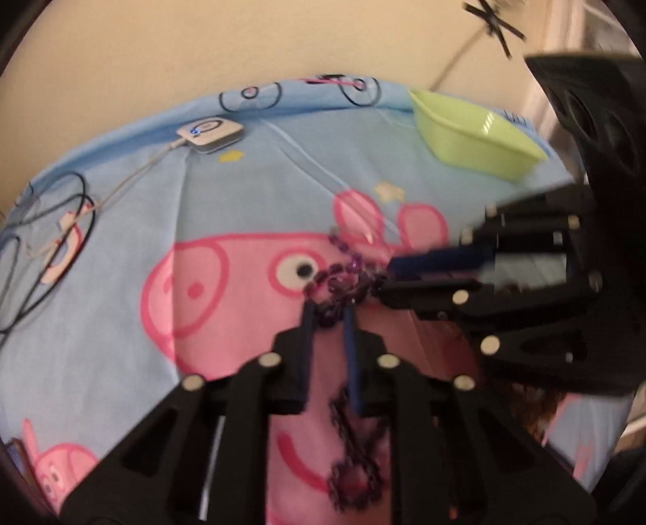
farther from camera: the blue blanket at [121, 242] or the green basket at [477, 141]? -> green basket
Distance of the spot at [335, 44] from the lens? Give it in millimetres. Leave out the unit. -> 263
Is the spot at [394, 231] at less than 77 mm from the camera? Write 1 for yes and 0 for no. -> 0
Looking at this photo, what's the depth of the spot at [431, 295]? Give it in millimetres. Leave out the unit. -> 107
